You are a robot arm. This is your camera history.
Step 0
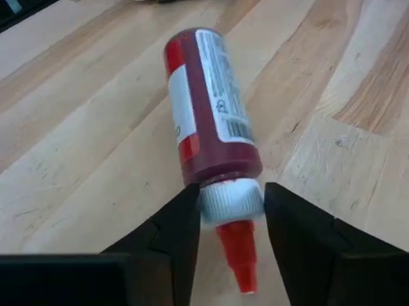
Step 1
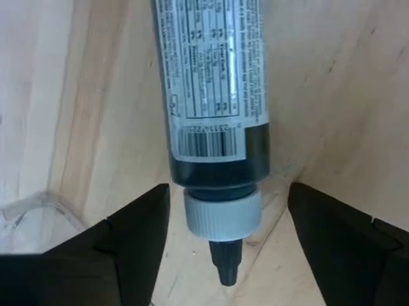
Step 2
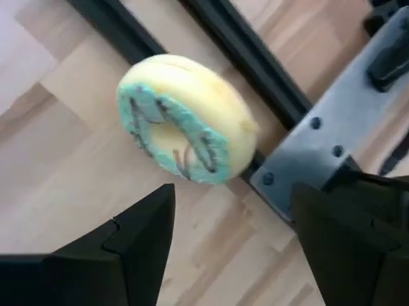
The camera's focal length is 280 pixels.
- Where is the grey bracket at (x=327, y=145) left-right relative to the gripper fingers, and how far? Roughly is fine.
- Right: 8 centimetres.
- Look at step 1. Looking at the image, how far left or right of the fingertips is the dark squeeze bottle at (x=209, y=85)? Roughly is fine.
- Left: 1 centimetre.
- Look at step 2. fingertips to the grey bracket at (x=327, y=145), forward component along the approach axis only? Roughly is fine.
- 11 centimetres.
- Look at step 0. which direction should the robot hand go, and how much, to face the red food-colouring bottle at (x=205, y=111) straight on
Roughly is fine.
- Left: 1 centimetre / up: 3 centimetres.
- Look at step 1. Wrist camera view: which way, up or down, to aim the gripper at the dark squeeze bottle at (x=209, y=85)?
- Up.
